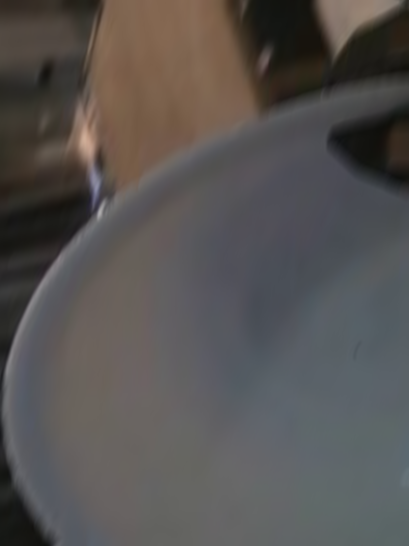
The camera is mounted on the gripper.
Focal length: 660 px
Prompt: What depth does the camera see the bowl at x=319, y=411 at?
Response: 15.2 cm

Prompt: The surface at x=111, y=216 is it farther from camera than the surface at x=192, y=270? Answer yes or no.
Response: no

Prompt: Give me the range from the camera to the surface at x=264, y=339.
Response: 14.1 cm

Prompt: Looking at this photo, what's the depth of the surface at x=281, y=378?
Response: 14.8 cm

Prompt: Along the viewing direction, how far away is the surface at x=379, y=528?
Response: 15.7 cm

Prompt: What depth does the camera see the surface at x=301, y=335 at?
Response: 14.1 cm

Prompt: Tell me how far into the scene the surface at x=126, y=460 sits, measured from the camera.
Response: 13.9 cm

